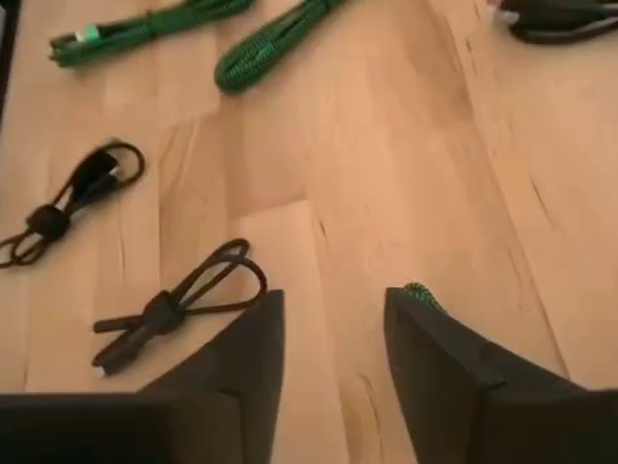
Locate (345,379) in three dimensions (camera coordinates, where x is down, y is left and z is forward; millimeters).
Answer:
(67, -16, 190)

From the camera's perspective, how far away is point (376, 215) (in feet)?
0.697

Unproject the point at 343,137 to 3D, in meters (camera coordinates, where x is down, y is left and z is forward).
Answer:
(-0.052, -0.019, 0.233)

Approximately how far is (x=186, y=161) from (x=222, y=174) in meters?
0.030

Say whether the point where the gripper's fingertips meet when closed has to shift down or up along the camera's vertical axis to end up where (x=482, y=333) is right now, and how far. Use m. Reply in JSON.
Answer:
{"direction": "down", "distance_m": 0.024}

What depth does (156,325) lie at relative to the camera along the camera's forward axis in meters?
0.214

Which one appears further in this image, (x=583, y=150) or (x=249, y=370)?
(x=583, y=150)

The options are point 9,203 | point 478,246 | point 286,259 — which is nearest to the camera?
point 478,246

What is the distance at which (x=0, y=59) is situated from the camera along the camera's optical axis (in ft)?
1.197

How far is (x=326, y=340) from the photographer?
198 mm

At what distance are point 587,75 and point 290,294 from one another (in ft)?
0.591

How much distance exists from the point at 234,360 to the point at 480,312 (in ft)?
0.479

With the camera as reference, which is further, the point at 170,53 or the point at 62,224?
the point at 170,53

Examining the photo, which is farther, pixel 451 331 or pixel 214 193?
pixel 214 193

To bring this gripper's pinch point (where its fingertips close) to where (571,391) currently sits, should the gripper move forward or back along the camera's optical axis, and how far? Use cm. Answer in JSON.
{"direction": "back", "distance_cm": 4.8}

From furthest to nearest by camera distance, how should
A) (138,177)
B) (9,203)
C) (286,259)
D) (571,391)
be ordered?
(9,203) → (138,177) → (286,259) → (571,391)

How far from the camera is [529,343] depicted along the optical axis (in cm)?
17.4

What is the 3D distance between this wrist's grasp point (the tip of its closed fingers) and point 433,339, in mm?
35

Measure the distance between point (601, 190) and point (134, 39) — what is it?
0.312 metres

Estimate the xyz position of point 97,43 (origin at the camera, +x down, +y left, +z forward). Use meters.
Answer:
(-0.140, 0.157, 0.306)

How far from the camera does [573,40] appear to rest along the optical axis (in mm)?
213

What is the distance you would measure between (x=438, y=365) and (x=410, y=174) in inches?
5.94

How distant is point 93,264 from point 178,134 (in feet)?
0.321

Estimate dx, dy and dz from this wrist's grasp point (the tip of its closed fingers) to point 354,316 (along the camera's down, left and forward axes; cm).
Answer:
(2.0, -1.4, 8.9)

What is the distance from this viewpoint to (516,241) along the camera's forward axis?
18.9 cm

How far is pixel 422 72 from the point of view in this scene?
0.233 meters

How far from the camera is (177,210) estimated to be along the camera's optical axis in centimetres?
25.0
